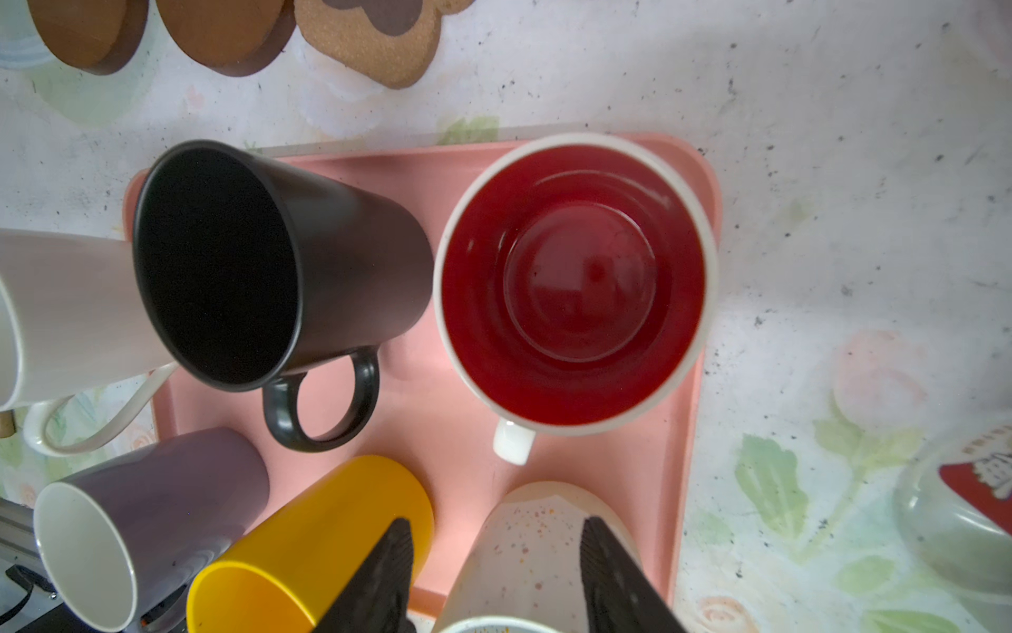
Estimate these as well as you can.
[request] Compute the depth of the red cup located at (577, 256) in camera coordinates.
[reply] roughly 17.0 cm
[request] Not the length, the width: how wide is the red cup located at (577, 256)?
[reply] roughly 8.3 cm
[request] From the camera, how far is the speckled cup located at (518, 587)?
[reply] roughly 12.6 cm
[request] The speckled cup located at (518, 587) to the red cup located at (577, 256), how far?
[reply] roughly 13.1 cm
